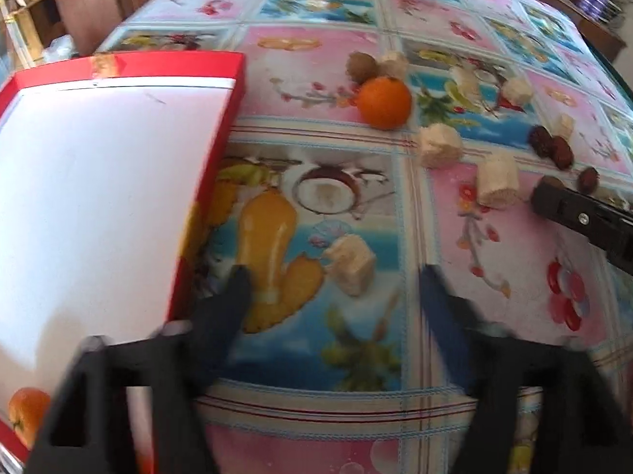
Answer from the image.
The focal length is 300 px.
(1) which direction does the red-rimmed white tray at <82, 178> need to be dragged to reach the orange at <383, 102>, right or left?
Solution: right
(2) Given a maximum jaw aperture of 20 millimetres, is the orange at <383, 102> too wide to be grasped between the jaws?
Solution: yes
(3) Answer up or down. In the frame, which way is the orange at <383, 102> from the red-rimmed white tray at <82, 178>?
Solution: up
